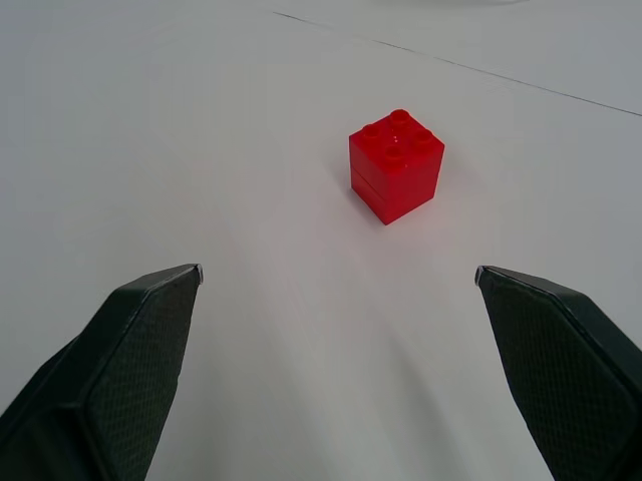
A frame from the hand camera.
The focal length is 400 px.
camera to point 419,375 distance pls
It's about 0.149 m away.
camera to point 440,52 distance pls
It's about 0.265 m away.
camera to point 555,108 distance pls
It's about 0.220 m away.
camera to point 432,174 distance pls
It's about 0.178 m away.
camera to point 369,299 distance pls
It's about 0.173 m away.
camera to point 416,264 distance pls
It's about 0.179 m away.
